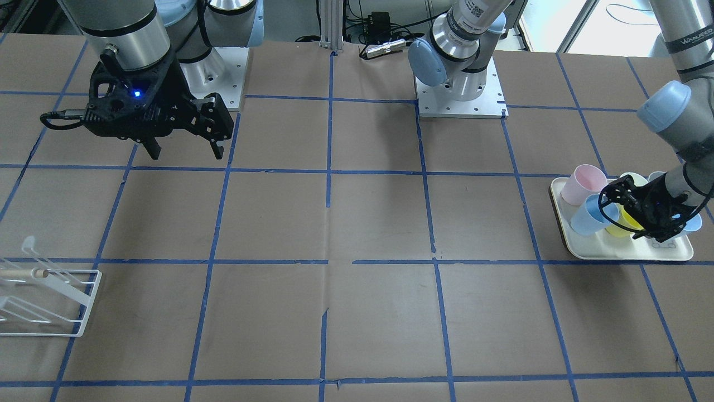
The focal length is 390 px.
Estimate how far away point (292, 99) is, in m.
1.089
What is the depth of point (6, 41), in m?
1.147
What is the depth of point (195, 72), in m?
1.028
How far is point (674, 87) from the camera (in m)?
0.602
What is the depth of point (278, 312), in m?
0.795
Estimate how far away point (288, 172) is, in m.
0.962
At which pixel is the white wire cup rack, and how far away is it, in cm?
(37, 298), 77.7 cm
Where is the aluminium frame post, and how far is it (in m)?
(332, 20), 1.109 m
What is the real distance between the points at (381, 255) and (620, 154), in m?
0.718
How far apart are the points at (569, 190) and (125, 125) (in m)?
0.908
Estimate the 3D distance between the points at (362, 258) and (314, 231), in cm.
12.6
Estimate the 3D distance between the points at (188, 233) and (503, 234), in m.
0.720
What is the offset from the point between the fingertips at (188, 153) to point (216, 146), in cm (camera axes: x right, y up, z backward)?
4.9, 0.7, 2.2
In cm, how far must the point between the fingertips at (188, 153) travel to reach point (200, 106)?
10.6
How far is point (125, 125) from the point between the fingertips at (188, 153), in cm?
17.2
